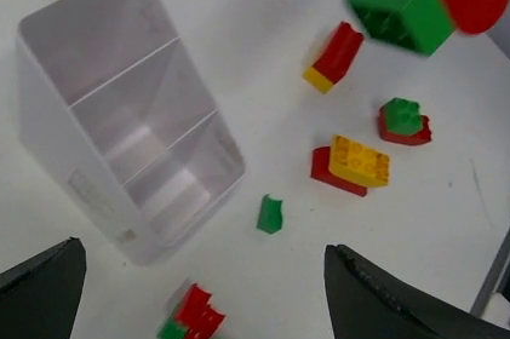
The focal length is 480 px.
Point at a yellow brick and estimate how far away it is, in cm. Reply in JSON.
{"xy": [356, 162], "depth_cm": 43.8}
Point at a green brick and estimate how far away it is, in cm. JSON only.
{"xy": [401, 11], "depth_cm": 21.2}
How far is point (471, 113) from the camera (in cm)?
59.2
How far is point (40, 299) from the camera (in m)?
0.116
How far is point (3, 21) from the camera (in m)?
0.389
